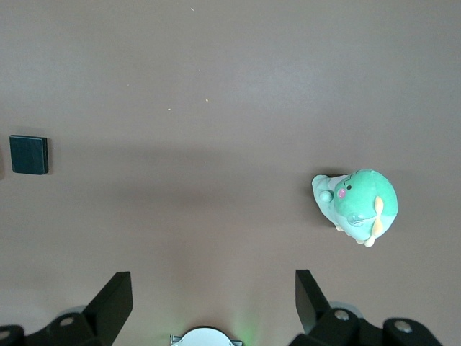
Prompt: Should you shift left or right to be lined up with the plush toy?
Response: right

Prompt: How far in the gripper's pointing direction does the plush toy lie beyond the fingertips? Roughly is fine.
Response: 29 centimeters

